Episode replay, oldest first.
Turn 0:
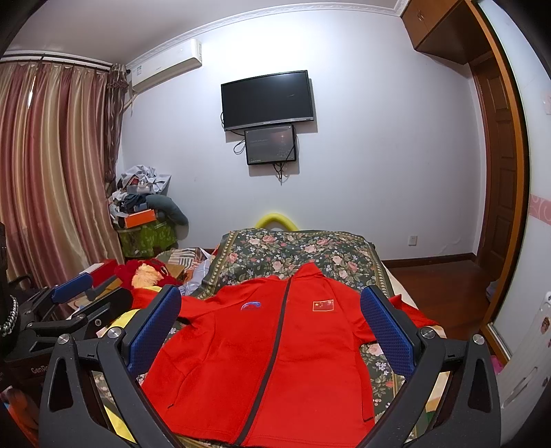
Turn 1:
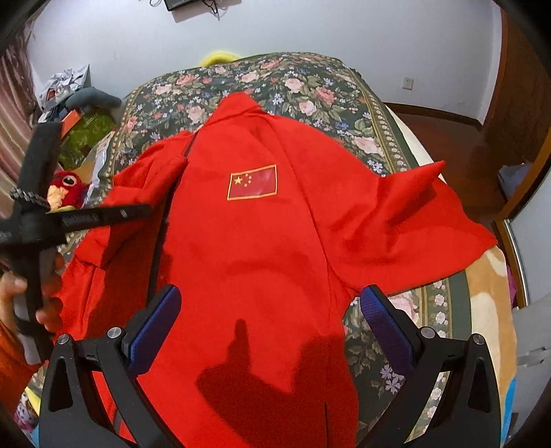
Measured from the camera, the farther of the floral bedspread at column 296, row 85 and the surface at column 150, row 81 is the surface at column 150, row 81.
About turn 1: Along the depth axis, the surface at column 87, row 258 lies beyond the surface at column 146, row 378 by 0.13 metres.
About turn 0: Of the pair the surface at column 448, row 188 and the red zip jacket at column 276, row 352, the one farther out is the surface at column 448, row 188.
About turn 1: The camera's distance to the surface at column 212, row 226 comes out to 0.22 metres.
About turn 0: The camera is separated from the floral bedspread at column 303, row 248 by 0.96 metres.
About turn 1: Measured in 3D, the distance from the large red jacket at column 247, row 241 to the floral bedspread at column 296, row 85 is 0.36 metres.
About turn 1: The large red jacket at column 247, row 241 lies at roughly 0.21 metres from the camera.
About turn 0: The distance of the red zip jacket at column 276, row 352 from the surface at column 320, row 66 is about 1.87 metres.
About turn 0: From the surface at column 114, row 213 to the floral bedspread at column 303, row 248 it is 1.74 metres.
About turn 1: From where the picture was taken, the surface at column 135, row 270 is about 0.22 metres away.
